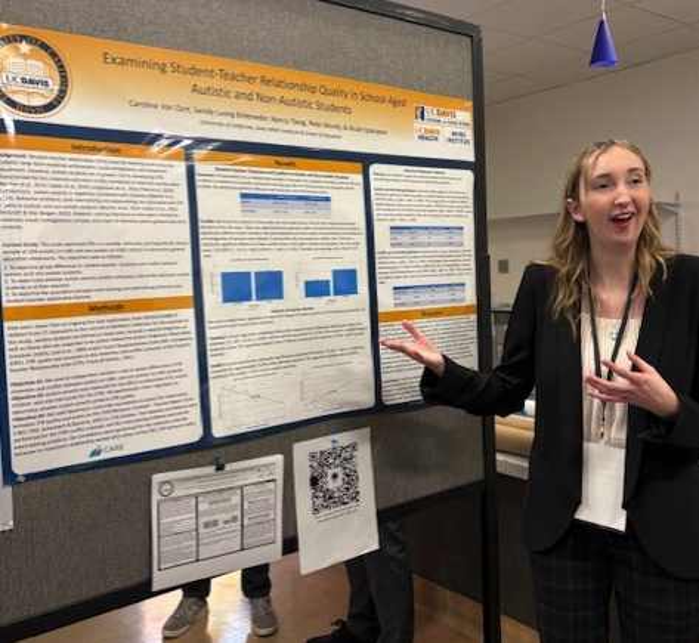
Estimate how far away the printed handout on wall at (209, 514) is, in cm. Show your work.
Edges: (282, 455), (153, 591)
Real span ≈ 29.5 cm
Span in the image = √((282 − 153)² + (591 − 455)²) = 187 px
Focal length ≈ 630 px
Distance from the camera = focal length × real span / span in the image = 630 × 29.5 / 187 = 99.4 cm
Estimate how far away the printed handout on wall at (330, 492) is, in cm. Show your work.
Edges: (328, 435), (338, 564)
Real span ≈ 23.1 cm
Span in the image = √((338 − 328)² + (564 − 435)²) = 129 px
Distance from the camera = focal length × real span / span in the image = 630 × 23.1 / 129 = 112.8 cm
